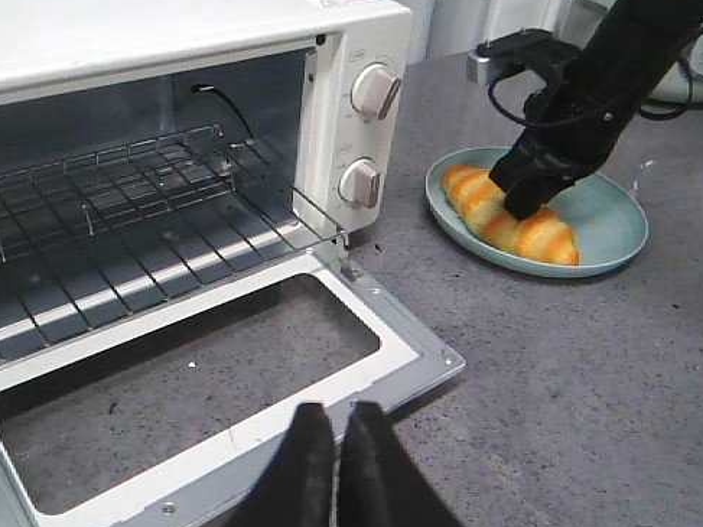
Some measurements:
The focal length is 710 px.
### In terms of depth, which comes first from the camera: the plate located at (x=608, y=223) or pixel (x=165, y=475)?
pixel (x=165, y=475)

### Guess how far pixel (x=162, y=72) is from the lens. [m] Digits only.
0.373

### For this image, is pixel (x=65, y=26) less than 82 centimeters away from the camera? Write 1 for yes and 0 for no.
1

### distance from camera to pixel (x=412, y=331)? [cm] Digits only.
47.2

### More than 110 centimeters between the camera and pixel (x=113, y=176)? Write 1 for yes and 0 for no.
0

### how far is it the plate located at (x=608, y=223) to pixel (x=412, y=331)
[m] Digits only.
0.295

